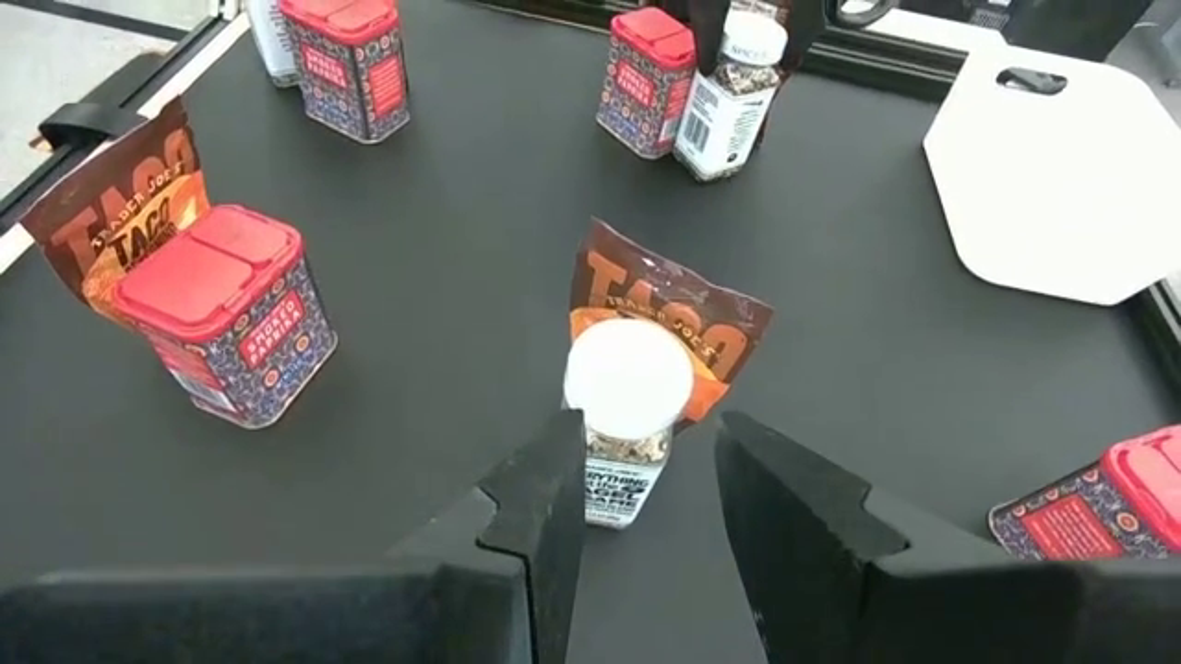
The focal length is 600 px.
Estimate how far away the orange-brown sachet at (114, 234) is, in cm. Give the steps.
Actual size ≈ 7.2 cm
Opposite edges: (60, 279), (198, 166)
Apparent size = √((198 - 60)² + (279 - 166)²) = 178 px
Distance from the camera = focal length · actual size / apparent size = 600 · 7.2 / 178 = 24.3 cm
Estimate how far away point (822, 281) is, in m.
0.404
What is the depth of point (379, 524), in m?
0.271
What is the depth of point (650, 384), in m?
0.210
